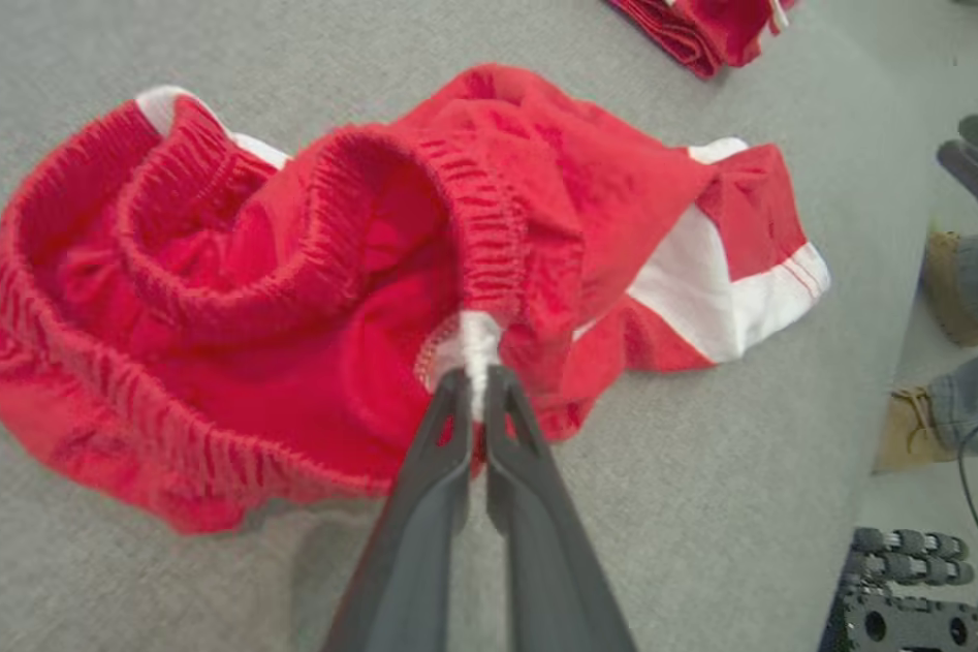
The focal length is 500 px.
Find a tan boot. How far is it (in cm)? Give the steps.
Pixel: (911, 447)
Edges: (899, 389), (915, 466)
Apparent size = sqrt((915 - 899)^2 + (466 - 389)^2) = 79 px
Real size: about 10.3 cm
Depth = focal length * real size / apparent size = 500 * 10.3 / 79 = 65.2 cm
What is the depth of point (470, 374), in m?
0.10
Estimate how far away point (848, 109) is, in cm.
33.3
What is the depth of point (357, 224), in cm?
11.9
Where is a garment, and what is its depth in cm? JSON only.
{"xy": [254, 360], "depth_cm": 12.8}
